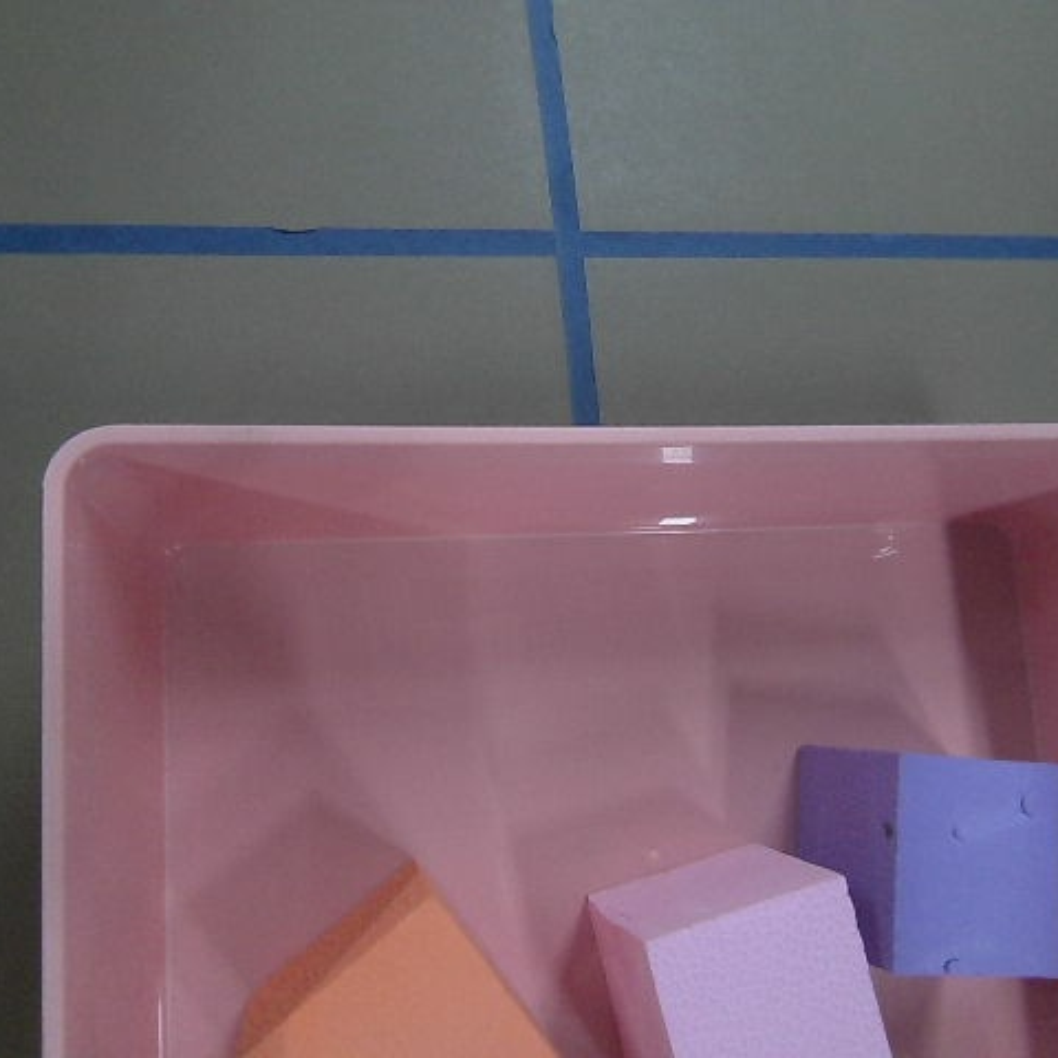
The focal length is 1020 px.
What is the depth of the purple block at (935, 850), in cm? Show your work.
Real span ≈ 6.0 cm
Opposite edges: (932, 974), (939, 756)
Span in pixels = √((939 − 932)² + (974 − 756)²) = 218 px
Distance = focal length × real span / span in pixels = 1020 × 6.0 / 218 = 28.1 cm
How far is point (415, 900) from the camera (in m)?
0.277
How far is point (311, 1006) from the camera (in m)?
0.260
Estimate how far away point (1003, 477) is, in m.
0.322
